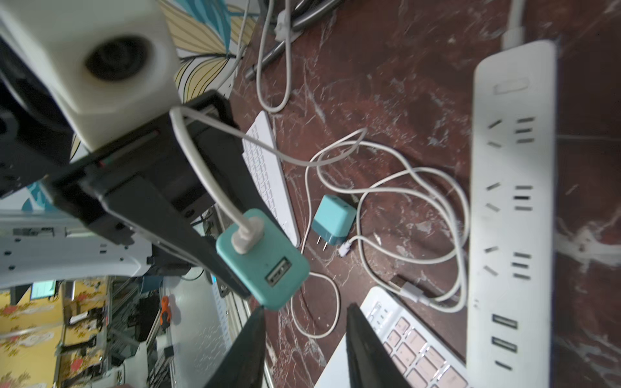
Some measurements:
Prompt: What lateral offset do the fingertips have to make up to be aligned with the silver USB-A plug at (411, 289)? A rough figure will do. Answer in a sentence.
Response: The side offset from the fingertips to the silver USB-A plug at (411, 289) works out to 99 mm to the right.

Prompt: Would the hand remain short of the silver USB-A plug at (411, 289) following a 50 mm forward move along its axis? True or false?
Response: True

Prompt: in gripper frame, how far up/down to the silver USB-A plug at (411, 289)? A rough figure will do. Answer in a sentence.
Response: The up/down move of the end effector in its own frame that lines it up with the silver USB-A plug at (411, 289) is 81 mm down.

